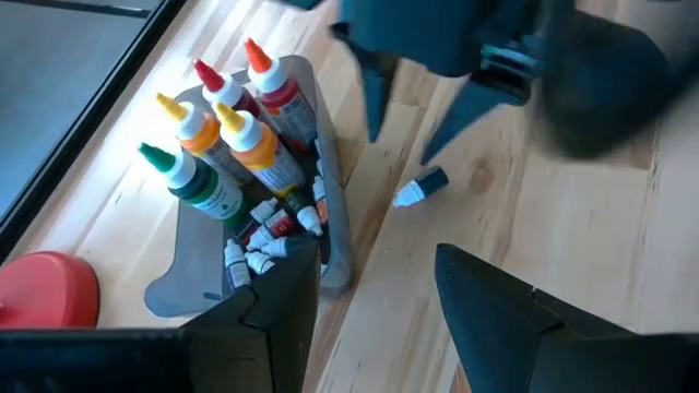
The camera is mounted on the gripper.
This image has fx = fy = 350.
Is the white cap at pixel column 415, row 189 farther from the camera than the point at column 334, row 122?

No.

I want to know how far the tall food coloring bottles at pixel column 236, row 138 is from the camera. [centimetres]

25 cm.

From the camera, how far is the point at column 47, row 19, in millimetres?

2406 mm.

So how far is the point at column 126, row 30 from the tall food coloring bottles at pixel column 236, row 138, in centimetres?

244 cm.

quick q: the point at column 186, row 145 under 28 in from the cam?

Yes.

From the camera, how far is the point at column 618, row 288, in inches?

9 in.

